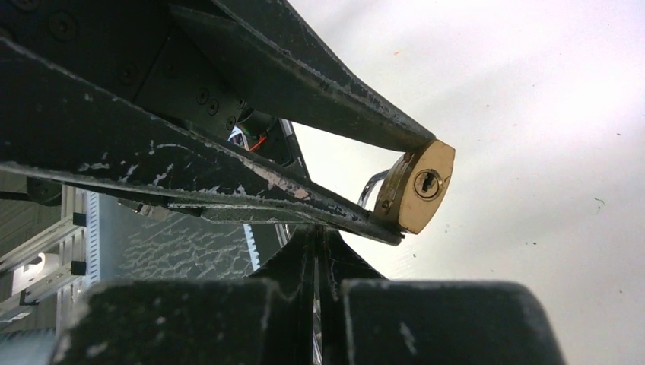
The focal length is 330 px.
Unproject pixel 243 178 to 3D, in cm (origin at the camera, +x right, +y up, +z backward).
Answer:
(-1.9, 0.1, -8.3)

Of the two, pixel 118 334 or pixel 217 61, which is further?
pixel 217 61

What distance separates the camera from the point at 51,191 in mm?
1110

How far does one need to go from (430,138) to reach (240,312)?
0.301 ft

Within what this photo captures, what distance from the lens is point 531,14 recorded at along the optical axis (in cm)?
45.1

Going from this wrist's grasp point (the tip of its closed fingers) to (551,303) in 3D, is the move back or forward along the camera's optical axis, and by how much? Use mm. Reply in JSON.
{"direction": "forward", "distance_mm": 198}

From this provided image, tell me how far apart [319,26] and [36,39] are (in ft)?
1.974

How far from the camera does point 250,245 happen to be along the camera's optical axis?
517 millimetres

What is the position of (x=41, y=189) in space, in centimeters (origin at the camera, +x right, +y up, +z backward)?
(-97.8, -2.1, -114.0)

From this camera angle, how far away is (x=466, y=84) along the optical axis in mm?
459

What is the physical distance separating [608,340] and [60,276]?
86.6 cm

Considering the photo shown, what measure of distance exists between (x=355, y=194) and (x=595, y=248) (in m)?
0.280

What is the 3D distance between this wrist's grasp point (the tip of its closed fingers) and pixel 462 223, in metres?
0.314

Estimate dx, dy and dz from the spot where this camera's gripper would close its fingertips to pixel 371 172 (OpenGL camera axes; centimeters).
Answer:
(7.5, 3.2, -32.8)

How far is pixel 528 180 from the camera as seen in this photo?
1.284 ft

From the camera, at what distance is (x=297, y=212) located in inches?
3.79

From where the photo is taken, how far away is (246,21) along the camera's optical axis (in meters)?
0.081

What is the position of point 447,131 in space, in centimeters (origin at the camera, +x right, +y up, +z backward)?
(17.4, 7.2, -44.9)

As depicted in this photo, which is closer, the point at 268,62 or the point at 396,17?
the point at 268,62

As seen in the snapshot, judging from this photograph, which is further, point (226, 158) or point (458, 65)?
point (458, 65)

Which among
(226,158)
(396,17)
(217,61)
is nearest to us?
(226,158)

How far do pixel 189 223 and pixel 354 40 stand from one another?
43.0 centimetres

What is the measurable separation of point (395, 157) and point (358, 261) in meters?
0.394

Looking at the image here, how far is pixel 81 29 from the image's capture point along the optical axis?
0.073 meters

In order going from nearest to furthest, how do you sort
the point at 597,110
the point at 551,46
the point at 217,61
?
the point at 217,61 < the point at 597,110 < the point at 551,46

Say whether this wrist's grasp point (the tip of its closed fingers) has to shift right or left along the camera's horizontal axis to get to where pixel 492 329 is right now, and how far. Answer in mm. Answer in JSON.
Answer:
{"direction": "right", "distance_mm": 18}

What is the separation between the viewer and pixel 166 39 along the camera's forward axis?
9.3 centimetres
